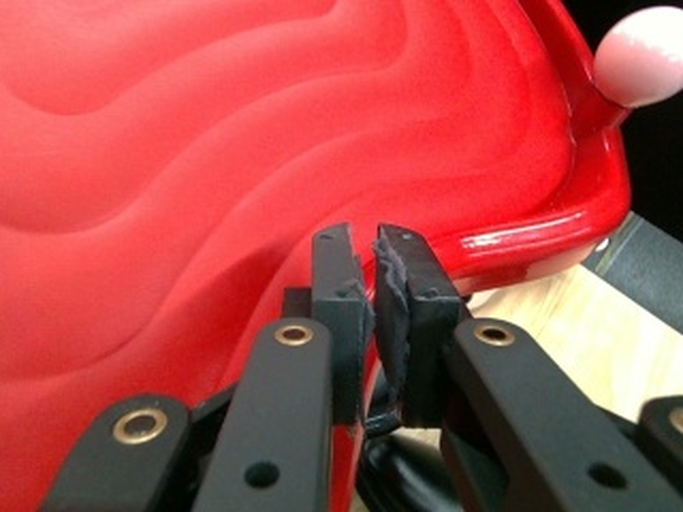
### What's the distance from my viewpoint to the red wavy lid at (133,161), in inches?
4.1 in.

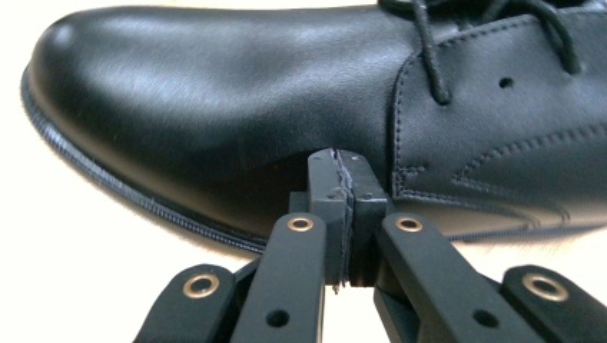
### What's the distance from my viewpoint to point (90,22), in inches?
4.8 in.

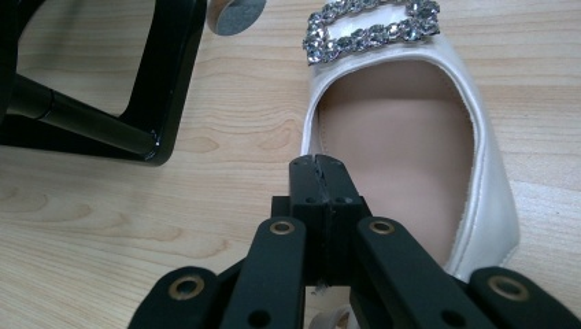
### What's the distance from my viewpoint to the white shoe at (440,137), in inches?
5.9 in.

